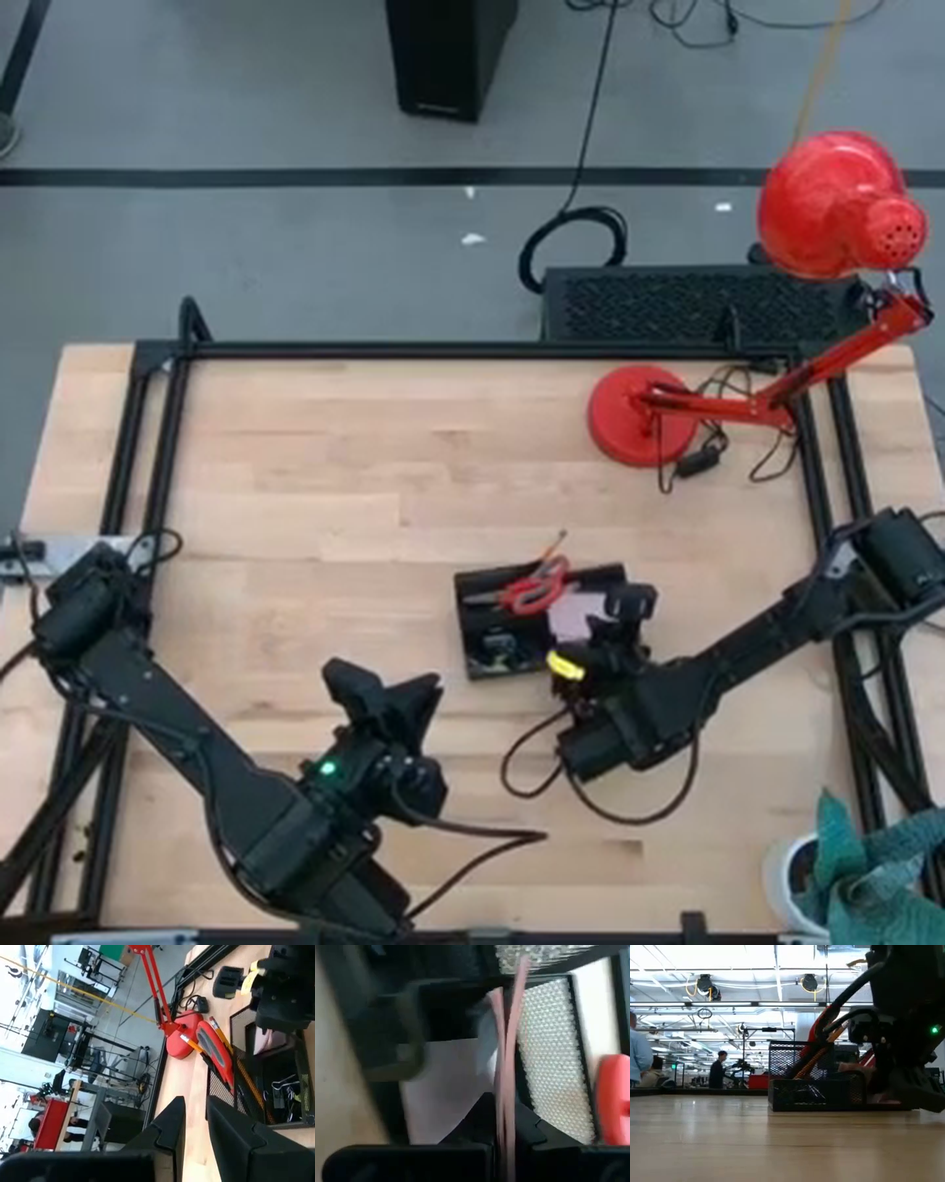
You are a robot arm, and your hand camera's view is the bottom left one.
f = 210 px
Question: What's the distance between the gripper's fingertips and the red-handled scissors at (x=217, y=1054)?
Answer: roughly 19.4 centimeters

